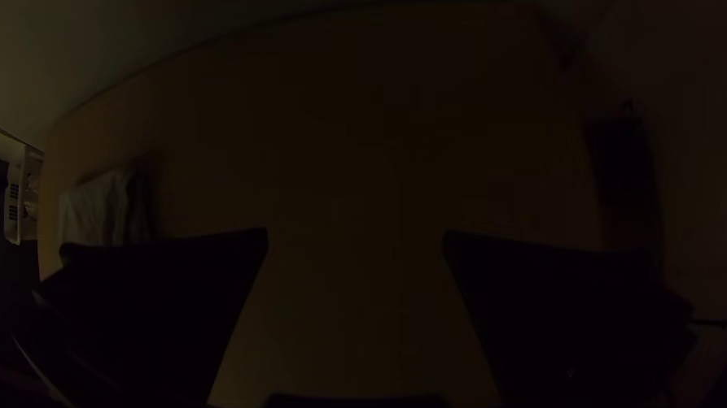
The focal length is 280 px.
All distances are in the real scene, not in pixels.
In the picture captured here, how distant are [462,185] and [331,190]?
134 millimetres

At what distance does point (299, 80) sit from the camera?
30.5 cm

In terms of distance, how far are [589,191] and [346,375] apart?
34.4 cm

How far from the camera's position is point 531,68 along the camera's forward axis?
0.280 m

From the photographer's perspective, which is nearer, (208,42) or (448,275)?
(448,275)

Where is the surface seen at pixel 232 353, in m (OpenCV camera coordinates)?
(-0.152, 0.186, 0.274)

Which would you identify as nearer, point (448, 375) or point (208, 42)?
point (448, 375)

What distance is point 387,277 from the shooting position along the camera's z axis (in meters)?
0.270

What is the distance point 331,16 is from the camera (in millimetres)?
314

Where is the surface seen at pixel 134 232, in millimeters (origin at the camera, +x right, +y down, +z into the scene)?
(-306, 52, 284)

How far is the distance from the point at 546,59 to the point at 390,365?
1.374 ft

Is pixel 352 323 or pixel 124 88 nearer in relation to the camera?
pixel 352 323

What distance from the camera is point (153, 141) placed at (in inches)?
12.61

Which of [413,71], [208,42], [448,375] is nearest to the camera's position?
[448,375]

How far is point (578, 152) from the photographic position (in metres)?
0.261

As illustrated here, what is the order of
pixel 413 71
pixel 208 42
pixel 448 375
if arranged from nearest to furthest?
pixel 448 375, pixel 413 71, pixel 208 42

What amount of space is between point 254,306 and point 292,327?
0.048m

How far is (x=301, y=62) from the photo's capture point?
308mm

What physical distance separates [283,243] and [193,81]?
0.276 meters

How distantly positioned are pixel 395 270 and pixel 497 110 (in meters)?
0.207

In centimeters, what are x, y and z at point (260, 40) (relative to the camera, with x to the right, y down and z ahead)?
(-14.5, -22.5, 32.2)

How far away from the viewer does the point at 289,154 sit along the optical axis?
0.965ft

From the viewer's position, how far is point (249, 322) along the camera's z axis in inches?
10.89
